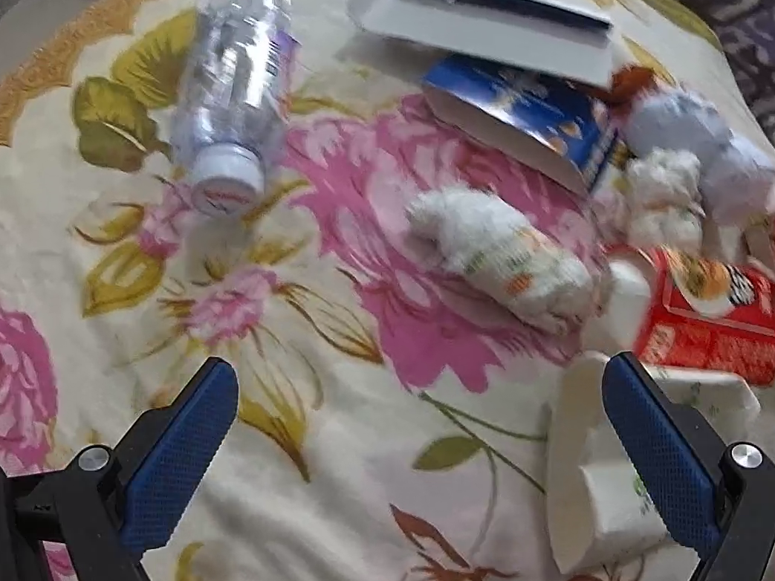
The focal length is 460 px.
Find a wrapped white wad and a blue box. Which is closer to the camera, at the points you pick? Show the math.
Wrapped white wad: at (497, 246), depth ≈ 17.3 cm
Blue box: at (527, 112), depth ≈ 22.2 cm
Comparison: 17.3 < 22.2
Closer: wrapped white wad
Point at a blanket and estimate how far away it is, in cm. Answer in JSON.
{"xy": [59, 264], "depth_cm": 17.8}
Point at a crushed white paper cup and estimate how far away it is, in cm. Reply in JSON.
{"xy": [586, 495], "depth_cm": 12.7}
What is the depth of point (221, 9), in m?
0.217
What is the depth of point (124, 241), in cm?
18.9
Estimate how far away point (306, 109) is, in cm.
23.7
